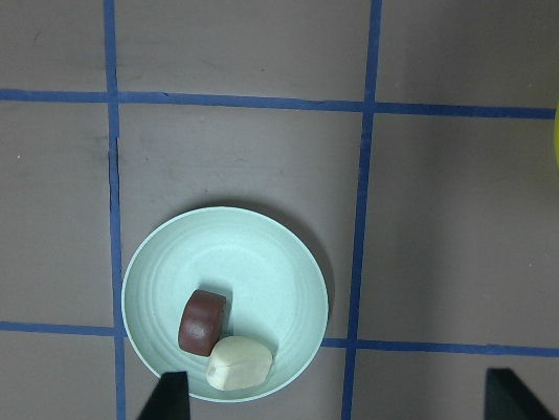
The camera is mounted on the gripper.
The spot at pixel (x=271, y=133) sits 18 inches from the camera.
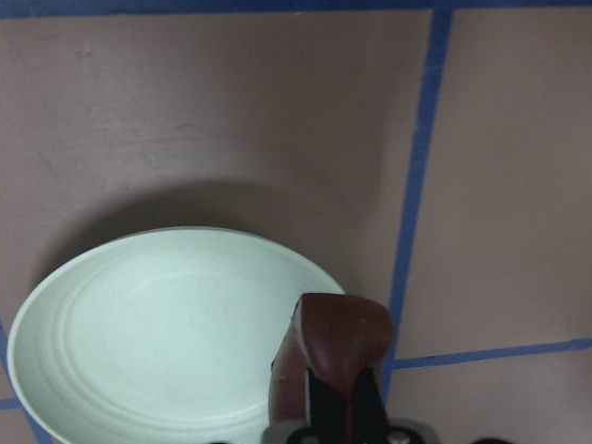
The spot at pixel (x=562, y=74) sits 10 inches from the camera.
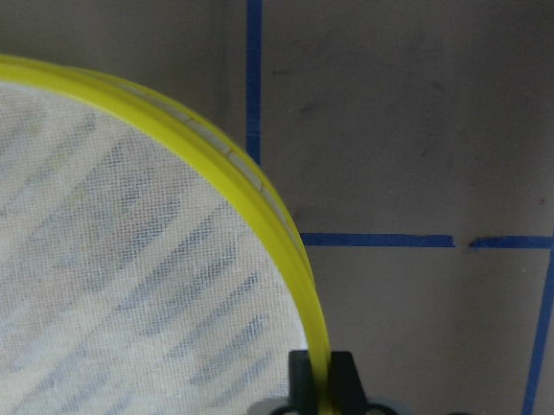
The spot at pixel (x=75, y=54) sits 12 inches from the camera.
